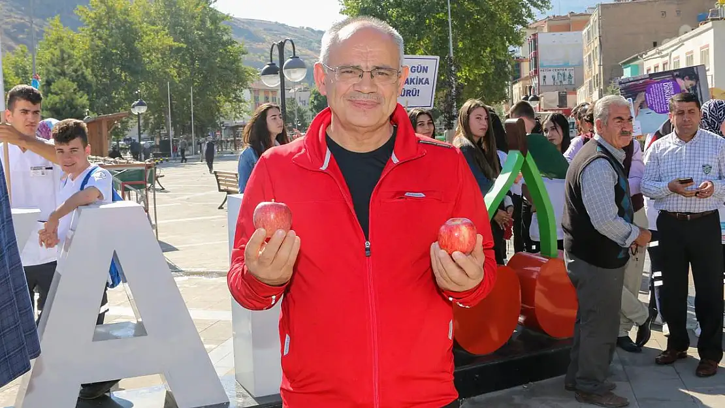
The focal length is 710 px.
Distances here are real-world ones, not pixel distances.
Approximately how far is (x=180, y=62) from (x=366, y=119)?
3102 inches

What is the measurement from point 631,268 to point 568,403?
77.5 inches

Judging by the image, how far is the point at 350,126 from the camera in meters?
2.39

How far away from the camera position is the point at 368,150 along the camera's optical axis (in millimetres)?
2461

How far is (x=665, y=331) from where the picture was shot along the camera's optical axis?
6789mm

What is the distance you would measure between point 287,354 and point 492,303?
120 inches

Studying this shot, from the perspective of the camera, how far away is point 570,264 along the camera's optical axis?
4953 mm

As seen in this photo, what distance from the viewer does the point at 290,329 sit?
2354 millimetres

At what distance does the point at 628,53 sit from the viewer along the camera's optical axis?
240 feet

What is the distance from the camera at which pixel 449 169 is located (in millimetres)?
2404

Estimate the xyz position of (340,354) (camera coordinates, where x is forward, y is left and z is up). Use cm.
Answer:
(225, 7, -48)

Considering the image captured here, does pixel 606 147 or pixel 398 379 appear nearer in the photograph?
pixel 398 379

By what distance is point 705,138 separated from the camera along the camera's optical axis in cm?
568

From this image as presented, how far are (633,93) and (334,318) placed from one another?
9543mm

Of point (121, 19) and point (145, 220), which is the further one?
point (121, 19)

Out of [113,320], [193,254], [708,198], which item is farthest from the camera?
[193,254]

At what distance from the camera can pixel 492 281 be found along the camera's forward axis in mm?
2318

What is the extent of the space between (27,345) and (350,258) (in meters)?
1.14

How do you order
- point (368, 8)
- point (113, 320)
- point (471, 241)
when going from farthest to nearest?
1. point (368, 8)
2. point (113, 320)
3. point (471, 241)

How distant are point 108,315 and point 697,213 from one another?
238 inches

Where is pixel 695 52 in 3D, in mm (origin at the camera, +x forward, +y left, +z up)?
(44062, -20746, 9447)

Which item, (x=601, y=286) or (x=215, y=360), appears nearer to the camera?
(x=601, y=286)

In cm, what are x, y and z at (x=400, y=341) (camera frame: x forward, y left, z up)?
(225, -12, -44)
